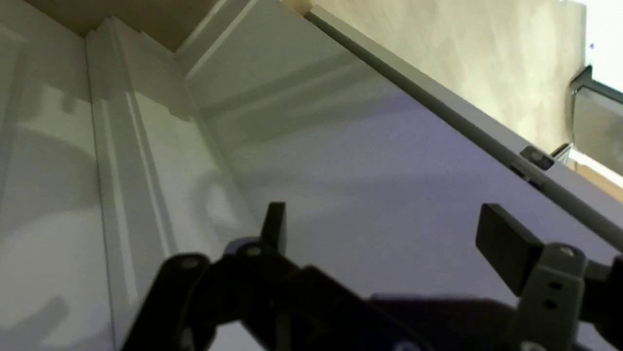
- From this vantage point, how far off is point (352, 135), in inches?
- Its depth is about 26.1 inches.
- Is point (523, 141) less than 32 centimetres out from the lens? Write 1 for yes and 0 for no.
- 0
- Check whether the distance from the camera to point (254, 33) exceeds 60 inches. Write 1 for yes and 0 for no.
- 0
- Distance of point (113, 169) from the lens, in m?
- I'd say 0.570 metres.
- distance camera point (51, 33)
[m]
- Roughly 0.867 metres from the viewpoint.
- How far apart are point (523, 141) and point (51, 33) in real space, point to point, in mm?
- It comes to 1108 millimetres.
